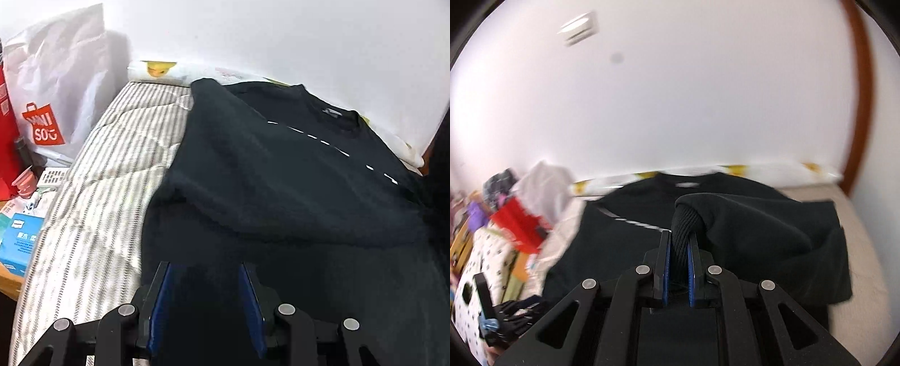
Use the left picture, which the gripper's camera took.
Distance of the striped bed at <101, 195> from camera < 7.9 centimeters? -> No
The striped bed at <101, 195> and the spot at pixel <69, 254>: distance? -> 0.064 meters
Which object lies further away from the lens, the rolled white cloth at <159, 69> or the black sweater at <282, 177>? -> The rolled white cloth
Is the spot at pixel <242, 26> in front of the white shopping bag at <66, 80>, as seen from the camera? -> No
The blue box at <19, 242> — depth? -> 0.202 meters
